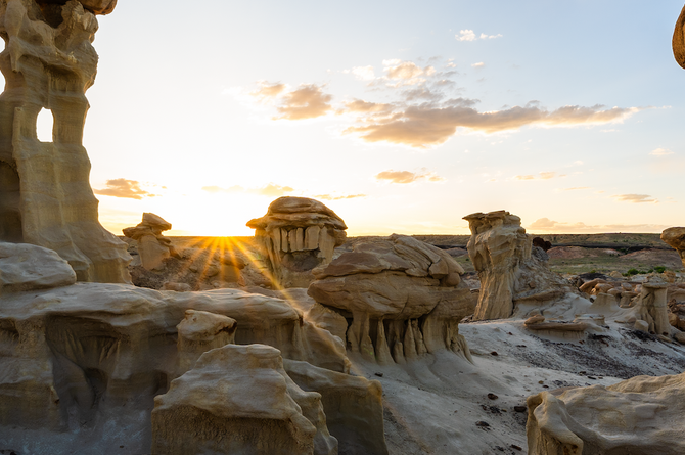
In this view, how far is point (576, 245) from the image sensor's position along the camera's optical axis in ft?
242

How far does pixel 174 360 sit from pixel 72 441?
2.03 m

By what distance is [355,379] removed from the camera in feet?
32.6

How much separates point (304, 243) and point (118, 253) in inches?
372

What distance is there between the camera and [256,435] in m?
6.99

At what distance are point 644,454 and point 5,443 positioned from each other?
8910 mm

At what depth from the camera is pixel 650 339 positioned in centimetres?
2335

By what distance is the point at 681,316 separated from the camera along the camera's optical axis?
2650 cm

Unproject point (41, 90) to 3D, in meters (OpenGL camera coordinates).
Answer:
(-7.23, 3.10, -14.39)

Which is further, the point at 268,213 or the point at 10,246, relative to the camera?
the point at 268,213

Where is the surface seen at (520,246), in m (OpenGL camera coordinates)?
(8.54, -1.22, -28.23)

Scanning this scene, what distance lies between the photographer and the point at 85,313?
933cm

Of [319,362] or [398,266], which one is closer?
[319,362]

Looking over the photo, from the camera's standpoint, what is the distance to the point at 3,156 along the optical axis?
13.9 metres

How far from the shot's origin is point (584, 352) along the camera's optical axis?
2082 cm

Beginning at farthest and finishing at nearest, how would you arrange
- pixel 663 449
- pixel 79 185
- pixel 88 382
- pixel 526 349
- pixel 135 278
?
pixel 135 278 → pixel 526 349 → pixel 79 185 → pixel 88 382 → pixel 663 449

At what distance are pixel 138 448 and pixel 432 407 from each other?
22.0 ft

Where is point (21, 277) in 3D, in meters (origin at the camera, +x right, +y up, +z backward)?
(-5.54, -0.94, -9.81)

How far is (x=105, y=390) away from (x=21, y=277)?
7.98 feet

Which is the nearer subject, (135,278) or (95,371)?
(95,371)

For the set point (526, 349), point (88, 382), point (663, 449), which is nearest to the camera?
point (663, 449)

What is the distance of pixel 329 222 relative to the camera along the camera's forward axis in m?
22.6

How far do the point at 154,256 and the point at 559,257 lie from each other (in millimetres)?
52516
